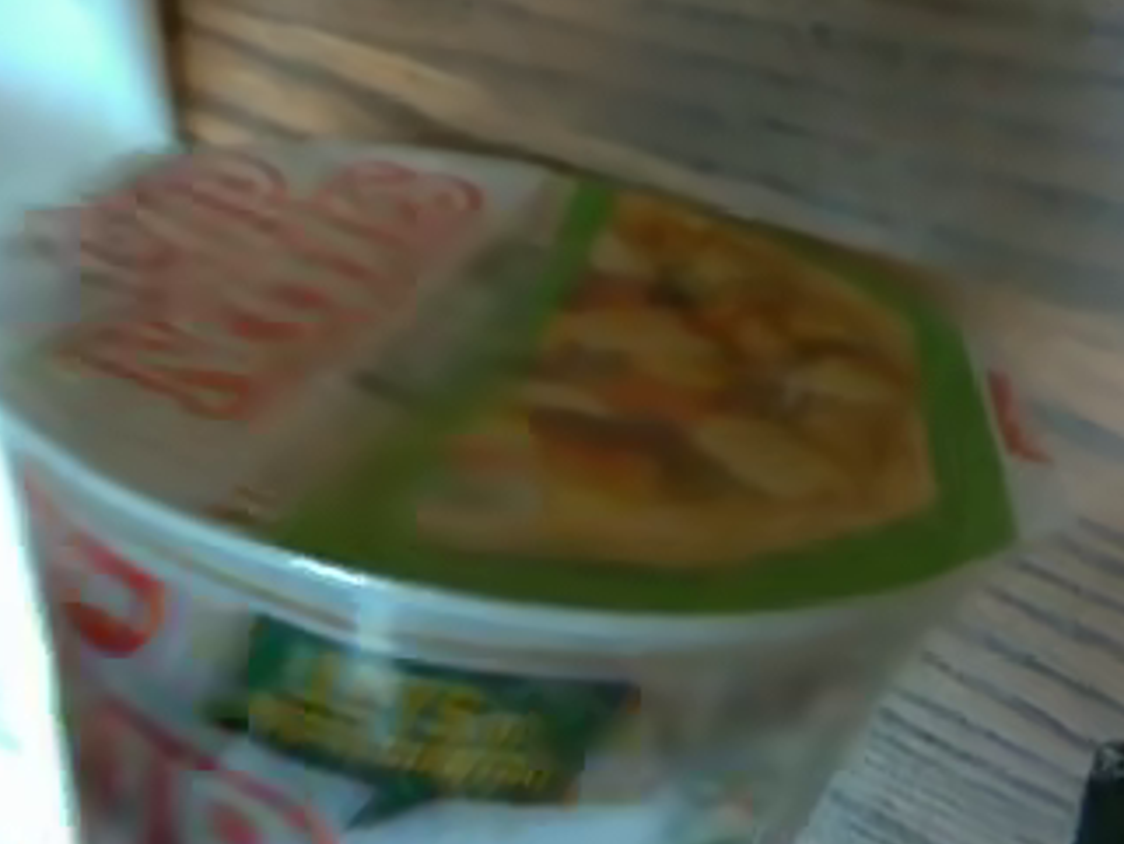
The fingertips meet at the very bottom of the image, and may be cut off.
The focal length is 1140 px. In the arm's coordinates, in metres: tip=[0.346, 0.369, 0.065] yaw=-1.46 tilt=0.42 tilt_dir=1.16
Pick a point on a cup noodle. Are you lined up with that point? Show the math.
Cup noodle: pixel (463, 726)
Spot straight below the gripper: (516, 804)
Offset right in the image ≈ 0.003 m
Offset up in the image ≈ 0.017 m
Image right, in the arm's axes = (cos(yaw), sin(yaw)) = (cos(-1.46), sin(-1.46)) = (0.111, -0.994)
Image up, in the arm's axes = (-sin(yaw), cos(yaw)) = (0.994, 0.111)
Move = offset right * image right + offset up * image up = 0.003 * (0.111, -0.994) + 0.017 * (0.994, 0.111) = (0.017, -0.001) m
Target = tip + move = (0.346, 0.369) + (0.017, -0.001) = (0.363, 0.368) m
Length of the move = sqrt(0.017^2 + (-0.001)^2) = 0.017 m
Lined up (within 0.02 m)? 0.017 < 0.02, so yes
